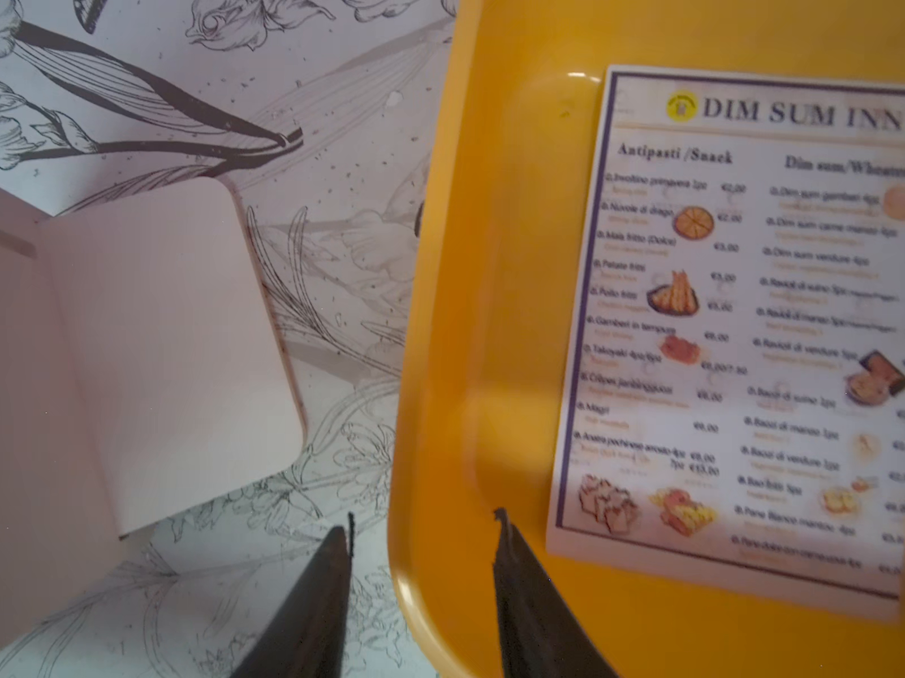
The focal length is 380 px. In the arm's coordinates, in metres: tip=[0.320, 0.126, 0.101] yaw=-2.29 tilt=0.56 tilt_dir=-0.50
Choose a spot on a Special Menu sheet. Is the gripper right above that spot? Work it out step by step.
Special Menu sheet: pixel (771, 189)
Where the gripper would land: (432, 512)
Offset right in the picture ≈ 0.143 m
Offset up in the picture ≈ 0.117 m
Picture right, in the arm's axes = (cos(yaw), sin(yaw)) = (cos(-2.29), sin(-2.29)) = (-0.659, -0.752)
Picture up, in the arm's axes = (-sin(yaw), cos(yaw)) = (0.752, -0.659)
Move = offset right · picture right + offset up · picture up = 0.143 · (-0.659, -0.752) + 0.117 · (0.752, -0.659) = (-0.006, -0.185) m
Target = tip + move = (0.320, 0.126) + (-0.006, -0.185) = (0.314, -0.059) m
Length of the move = √((-0.006)² + (-0.185)²) = 0.185 m
Lined up (within 0.02 m)? 0.185 ≥ 0.02, so no
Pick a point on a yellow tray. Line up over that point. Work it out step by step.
Yellow tray: pixel (533, 50)
Where the gripper would land: (432, 512)
Offset right in the picture ≈ 0.041 m
Offset up in the picture ≈ 0.182 m
Picture right, in the arm's axes = (cos(yaw), sin(yaw)) = (cos(-2.29), sin(-2.29)) = (-0.659, -0.752)
Picture up, in the arm's axes = (-sin(yaw), cos(yaw)) = (0.752, -0.659)
Move = offset right · picture right + offset up · picture up = 0.041 · (-0.659, -0.752) + 0.182 · (0.752, -0.659) = (0.110, -0.151) m
Target = tip + move = (0.320, 0.126) + (0.110, -0.151) = (0.430, -0.025) m
Length of the move = √(0.110² + (-0.151)²) = 0.187 m
Lined up before the move (within 0.02 m)? 0.187 ≥ 0.02, so no
